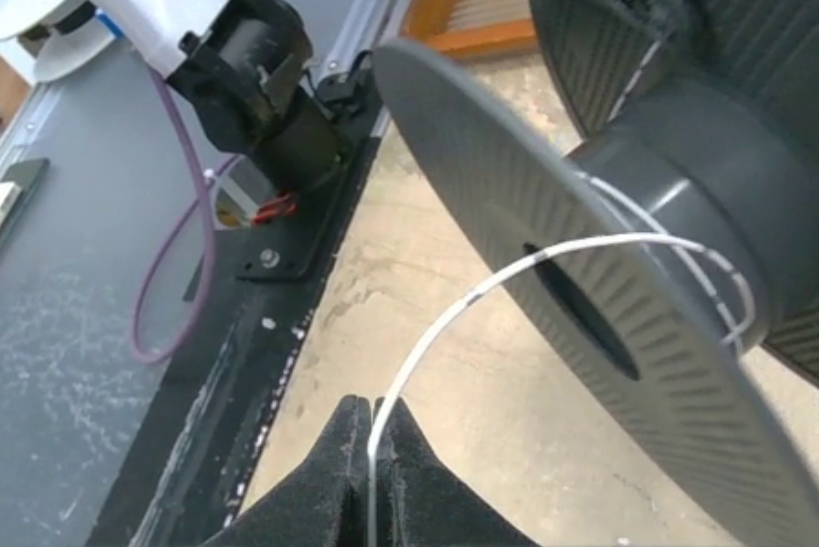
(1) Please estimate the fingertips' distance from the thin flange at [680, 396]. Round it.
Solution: The thin flange at [680, 396] is 3 in away.
